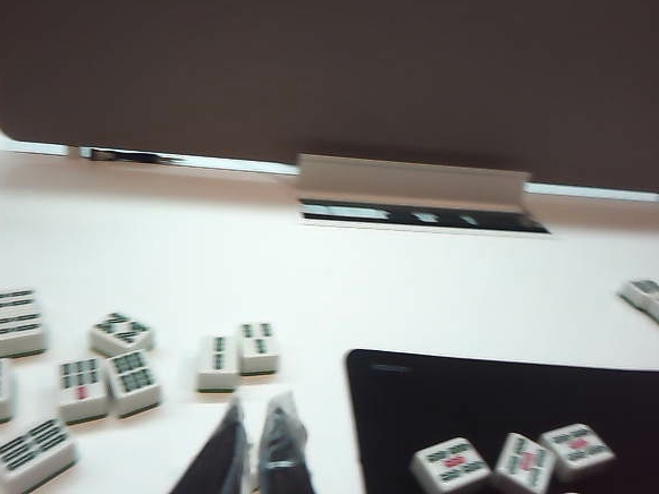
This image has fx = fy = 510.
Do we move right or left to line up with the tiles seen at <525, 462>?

right

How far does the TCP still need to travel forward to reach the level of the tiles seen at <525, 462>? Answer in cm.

18.3

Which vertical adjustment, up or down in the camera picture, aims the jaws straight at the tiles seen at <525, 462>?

down

